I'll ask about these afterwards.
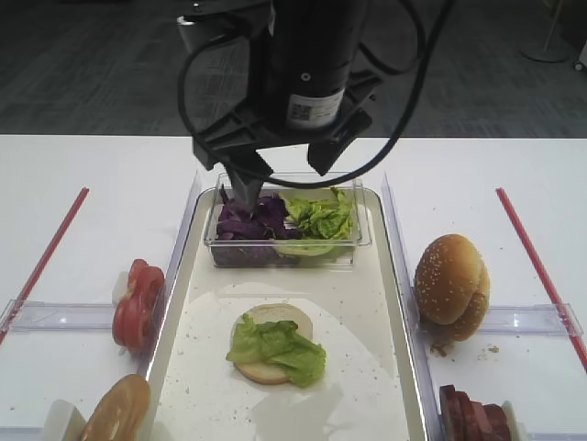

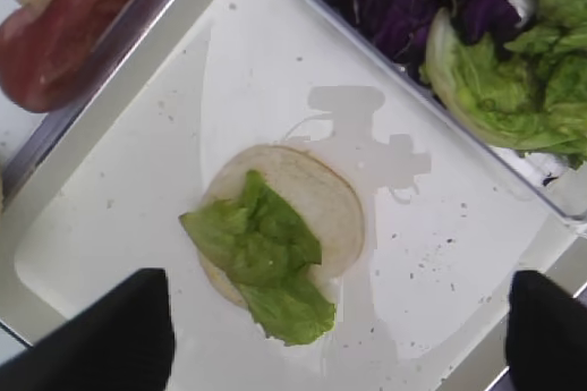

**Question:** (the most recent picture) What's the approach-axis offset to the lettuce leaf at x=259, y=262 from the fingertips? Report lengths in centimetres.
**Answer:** 14.3 cm

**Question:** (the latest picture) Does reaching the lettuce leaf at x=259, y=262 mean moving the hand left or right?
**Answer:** left

